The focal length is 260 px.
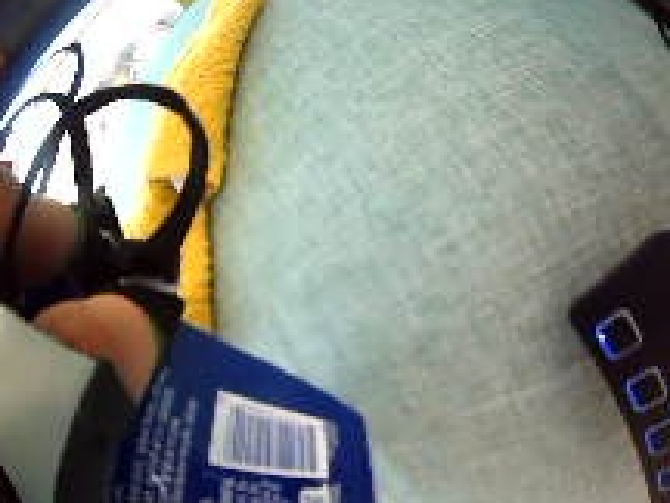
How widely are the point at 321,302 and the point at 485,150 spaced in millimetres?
90

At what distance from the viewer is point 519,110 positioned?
0.064m

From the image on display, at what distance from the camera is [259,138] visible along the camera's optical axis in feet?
0.441

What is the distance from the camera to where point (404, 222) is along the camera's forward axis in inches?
3.56

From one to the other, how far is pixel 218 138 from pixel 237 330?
0.119 metres

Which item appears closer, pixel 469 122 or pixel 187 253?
pixel 469 122

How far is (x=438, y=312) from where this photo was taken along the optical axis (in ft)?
0.273

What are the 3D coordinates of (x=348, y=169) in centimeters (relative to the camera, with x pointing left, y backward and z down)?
(-0.5, -10.3, -3.4)

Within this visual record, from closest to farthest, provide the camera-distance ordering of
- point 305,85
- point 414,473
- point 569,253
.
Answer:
point 569,253
point 414,473
point 305,85

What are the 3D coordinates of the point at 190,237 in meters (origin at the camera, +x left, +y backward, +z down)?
(0.088, -0.141, -0.011)

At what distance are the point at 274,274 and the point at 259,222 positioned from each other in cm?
3.0

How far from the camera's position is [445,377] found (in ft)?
0.265

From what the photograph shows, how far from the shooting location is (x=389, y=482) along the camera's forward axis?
0.092 meters

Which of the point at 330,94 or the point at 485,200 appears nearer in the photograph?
the point at 485,200

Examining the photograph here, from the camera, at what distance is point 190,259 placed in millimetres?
140

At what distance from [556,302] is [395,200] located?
0.222 ft

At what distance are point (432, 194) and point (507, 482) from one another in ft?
0.422

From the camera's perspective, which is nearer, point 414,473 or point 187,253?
point 414,473

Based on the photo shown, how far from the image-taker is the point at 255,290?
13.6 centimetres

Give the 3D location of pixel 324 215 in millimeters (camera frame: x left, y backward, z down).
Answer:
(5, -111, -16)

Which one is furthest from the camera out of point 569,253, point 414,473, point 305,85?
point 305,85

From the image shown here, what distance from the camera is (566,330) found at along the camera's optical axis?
5.7cm

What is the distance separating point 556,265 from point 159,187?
18.5 cm
